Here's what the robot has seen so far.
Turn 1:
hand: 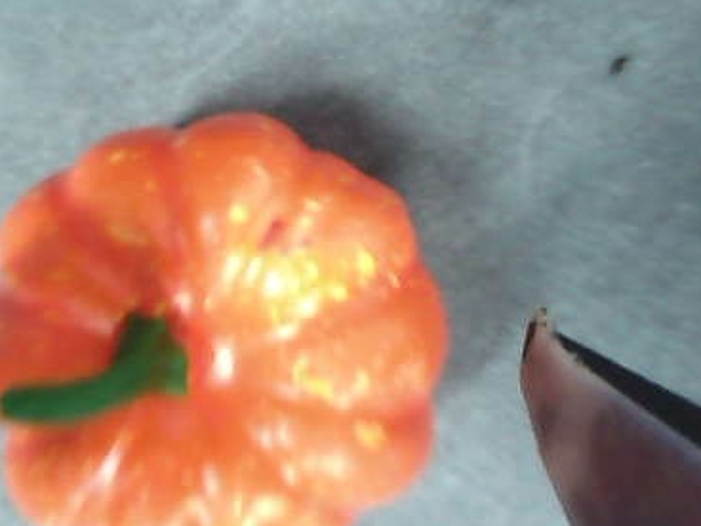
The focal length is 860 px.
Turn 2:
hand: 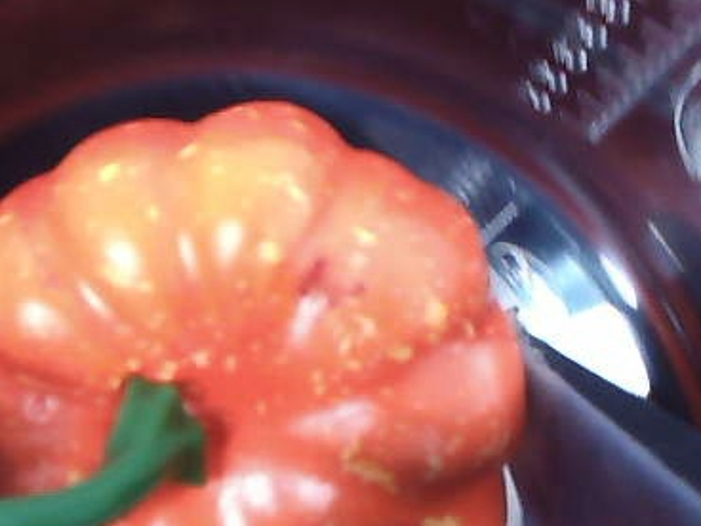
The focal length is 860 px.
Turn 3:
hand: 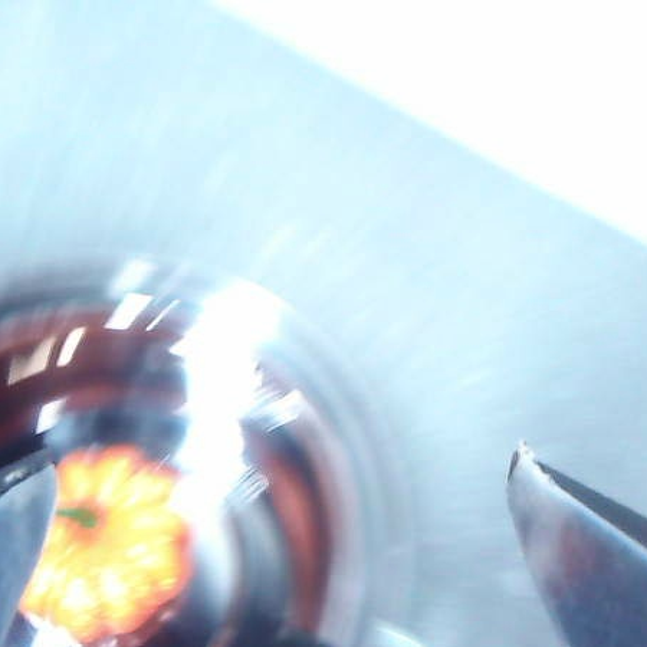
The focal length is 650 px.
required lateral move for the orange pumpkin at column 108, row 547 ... left
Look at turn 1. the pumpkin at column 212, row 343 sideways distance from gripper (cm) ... left by 0.2
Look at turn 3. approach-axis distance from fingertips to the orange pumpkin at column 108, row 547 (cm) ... 10.7
